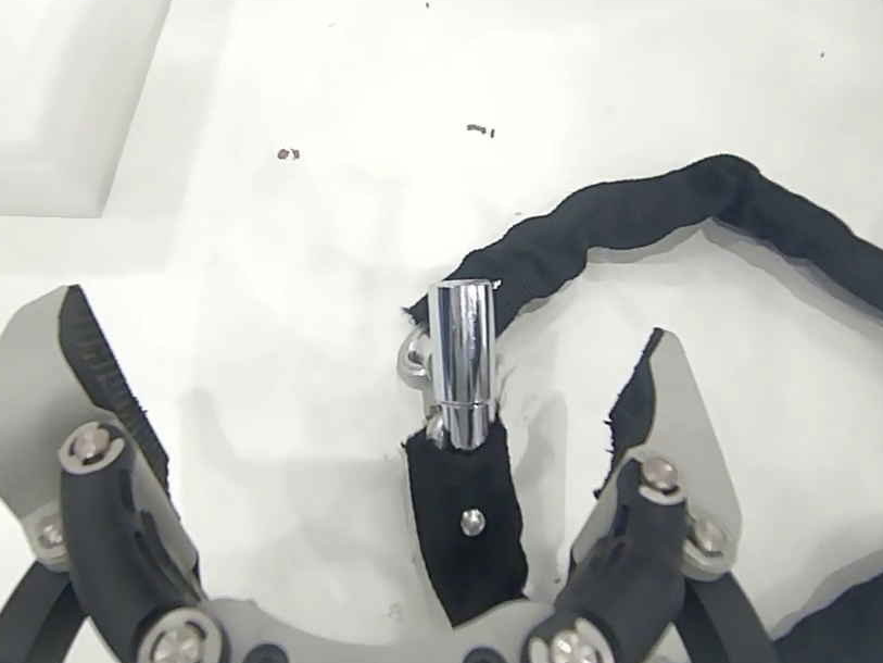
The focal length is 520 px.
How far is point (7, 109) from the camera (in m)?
0.177
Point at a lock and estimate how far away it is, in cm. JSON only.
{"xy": [463, 362], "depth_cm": 14.1}
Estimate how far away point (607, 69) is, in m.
0.224
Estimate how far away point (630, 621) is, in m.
0.067
